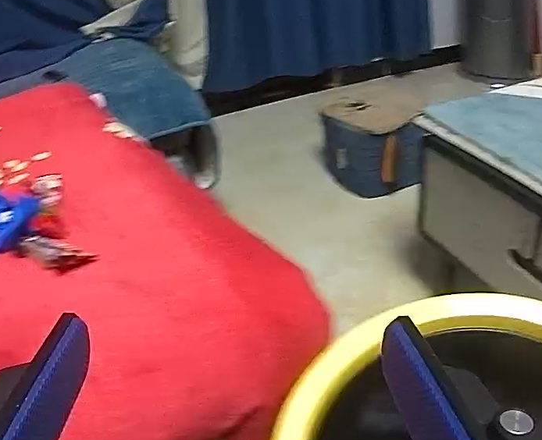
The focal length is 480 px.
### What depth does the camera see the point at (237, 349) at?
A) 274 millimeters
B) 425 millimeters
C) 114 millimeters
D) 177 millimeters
A)

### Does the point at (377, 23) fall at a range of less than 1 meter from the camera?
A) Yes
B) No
B)

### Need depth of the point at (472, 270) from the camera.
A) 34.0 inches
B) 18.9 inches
A)

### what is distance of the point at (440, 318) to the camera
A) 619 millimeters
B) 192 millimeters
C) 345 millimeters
C)

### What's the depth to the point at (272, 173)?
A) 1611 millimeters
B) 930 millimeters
A)

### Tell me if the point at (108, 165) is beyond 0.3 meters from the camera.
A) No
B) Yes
B)

